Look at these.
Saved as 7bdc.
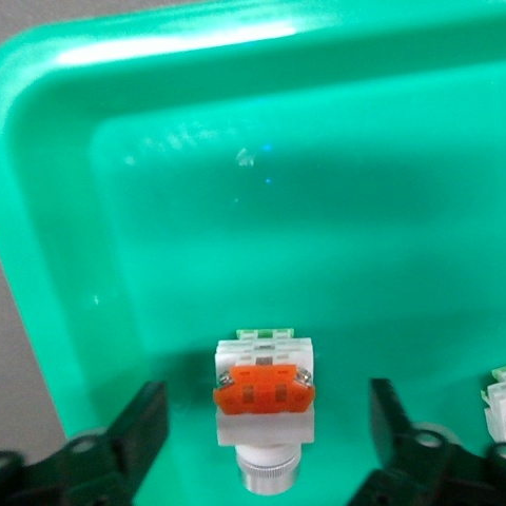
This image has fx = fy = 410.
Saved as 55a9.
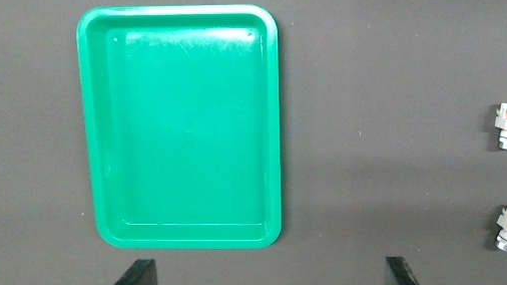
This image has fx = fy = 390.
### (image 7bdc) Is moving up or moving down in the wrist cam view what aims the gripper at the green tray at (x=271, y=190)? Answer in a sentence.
Shift up, then it points at the green tray at (x=271, y=190).

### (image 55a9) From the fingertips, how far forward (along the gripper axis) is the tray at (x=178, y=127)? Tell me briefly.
15 inches more.

